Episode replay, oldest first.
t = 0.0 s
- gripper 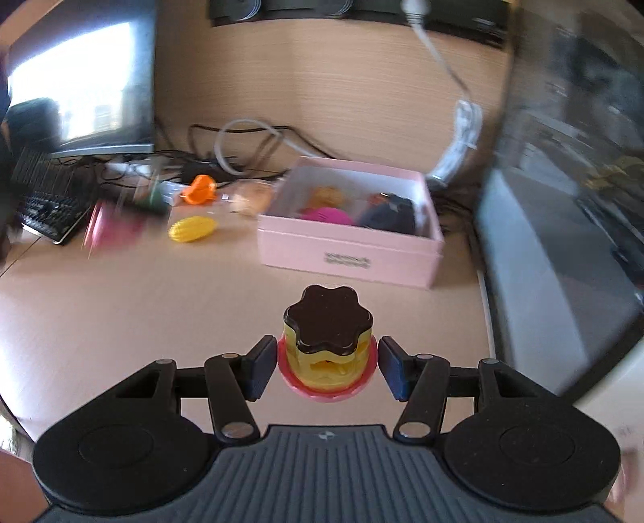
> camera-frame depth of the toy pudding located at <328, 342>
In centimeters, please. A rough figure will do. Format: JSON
{"estimate_cm": 11}
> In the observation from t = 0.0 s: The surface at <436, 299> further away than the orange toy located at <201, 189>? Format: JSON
{"estimate": false}
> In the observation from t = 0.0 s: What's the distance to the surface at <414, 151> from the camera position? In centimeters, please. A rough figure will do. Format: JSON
{"estimate_cm": 46}
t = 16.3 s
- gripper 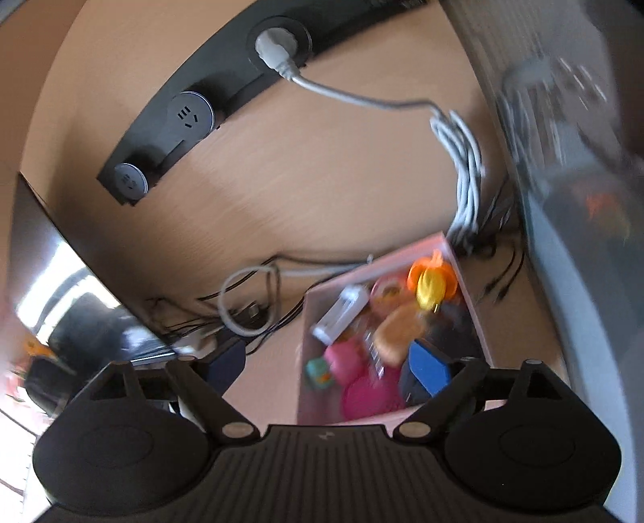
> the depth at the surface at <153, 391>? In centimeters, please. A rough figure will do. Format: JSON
{"estimate_cm": 7}
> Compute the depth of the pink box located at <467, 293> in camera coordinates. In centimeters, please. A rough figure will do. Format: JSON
{"estimate_cm": 27}
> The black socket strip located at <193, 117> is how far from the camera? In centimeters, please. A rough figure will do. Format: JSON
{"estimate_cm": 27}
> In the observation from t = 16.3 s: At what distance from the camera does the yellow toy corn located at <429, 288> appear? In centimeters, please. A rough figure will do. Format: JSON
{"estimate_cm": 30}
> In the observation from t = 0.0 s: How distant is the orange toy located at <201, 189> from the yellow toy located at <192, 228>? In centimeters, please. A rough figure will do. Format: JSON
{"estimate_cm": 12}
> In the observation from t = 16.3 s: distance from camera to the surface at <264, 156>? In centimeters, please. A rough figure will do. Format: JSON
{"estimate_cm": 33}
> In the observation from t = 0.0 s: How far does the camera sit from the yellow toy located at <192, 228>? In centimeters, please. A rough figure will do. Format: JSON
{"estimate_cm": 37}
